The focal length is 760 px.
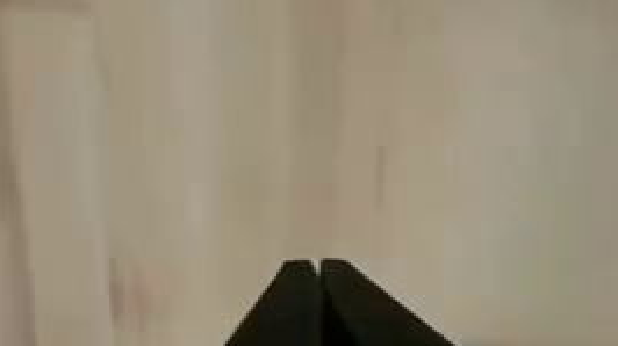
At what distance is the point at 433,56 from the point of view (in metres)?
0.213

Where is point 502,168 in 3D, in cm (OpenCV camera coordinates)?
(5.4, -0.1, 21.9)

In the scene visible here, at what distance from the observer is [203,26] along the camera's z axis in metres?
0.236

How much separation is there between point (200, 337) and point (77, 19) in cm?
13.0

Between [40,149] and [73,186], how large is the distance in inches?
0.76

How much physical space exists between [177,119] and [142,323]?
0.097 meters

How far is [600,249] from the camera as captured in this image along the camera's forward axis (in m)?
0.218

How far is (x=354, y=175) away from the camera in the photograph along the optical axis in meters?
0.238

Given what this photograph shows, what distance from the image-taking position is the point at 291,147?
0.796 feet

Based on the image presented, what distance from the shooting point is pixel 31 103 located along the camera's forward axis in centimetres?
27.7

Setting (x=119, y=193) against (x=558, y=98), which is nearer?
(x=558, y=98)

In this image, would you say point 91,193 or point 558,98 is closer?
point 558,98

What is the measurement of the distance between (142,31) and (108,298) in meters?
0.119

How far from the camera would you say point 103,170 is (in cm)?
27.7

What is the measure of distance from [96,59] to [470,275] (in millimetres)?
144

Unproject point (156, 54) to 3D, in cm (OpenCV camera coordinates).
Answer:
(-5.1, -4.0, 24.7)

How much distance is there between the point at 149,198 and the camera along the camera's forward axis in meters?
0.274

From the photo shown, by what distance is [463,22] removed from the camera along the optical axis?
0.206 meters

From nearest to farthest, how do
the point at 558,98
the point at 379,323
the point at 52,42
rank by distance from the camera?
the point at 379,323
the point at 558,98
the point at 52,42

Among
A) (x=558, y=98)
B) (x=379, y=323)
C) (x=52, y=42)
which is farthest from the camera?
(x=52, y=42)

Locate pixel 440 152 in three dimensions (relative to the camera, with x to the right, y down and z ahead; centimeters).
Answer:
(3.8, -0.6, 22.4)

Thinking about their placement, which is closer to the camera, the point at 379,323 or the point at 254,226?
the point at 379,323

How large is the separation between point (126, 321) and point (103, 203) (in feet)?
0.182
